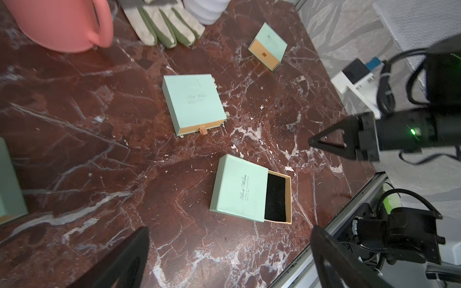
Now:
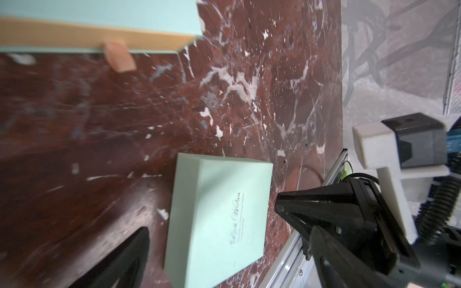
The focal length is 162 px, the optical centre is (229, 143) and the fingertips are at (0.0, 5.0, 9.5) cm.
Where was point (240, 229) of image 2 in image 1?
[246, 194]
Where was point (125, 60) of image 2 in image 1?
[205, 131]
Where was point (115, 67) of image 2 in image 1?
[202, 133]
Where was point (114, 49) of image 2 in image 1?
[202, 129]
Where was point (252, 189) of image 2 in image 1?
[253, 176]
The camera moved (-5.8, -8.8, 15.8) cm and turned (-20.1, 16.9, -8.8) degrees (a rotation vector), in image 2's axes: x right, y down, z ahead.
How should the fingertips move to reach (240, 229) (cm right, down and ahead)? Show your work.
Match in image 1: (246, 194)
Lens distortion: small
Corrected for the turn = (246, 194) rotated by (20.1, -16.9, 8.8) degrees = (194, 134)
Parallax in y = 134 - 229 = -95 px
Pixels from centre = 134 - 143 = -9 px
Depth = (focal length · move down - pixels from centre · move ahead) / parallax = (162 · (-8.8) - (-9) · 15.8) / (-95) = (-1425.6 - (-142.2)) / (-95) = -1283.4 / (-95) = 13.5 cm
Right of the camera ≈ 0.9 cm
Down from the camera ≈ 6.8 cm
From the fingertips = (right, down, depth) - fingertips = (0.9, 6.8, 13.5) - (0.0, 5.0, 9.5) = (0.9, 1.8, 4.0) cm
Would the fingertips close on that exact spot? no
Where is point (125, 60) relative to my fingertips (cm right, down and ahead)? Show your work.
Match in image 1: (205, 131)
Lens distortion: small, but non-square pixels can throw off triangulation
Depth ≈ 9.1 cm
Right of the camera ≈ -5.8 cm
Down from the camera ≈ -4.4 cm
From the fingertips = (right, down, depth) - fingertips = (-5.8, -4.4, 9.1) - (0.0, 5.0, 9.5) = (-5.8, -9.4, -0.4) cm
Would the fingertips close on that exact spot? no
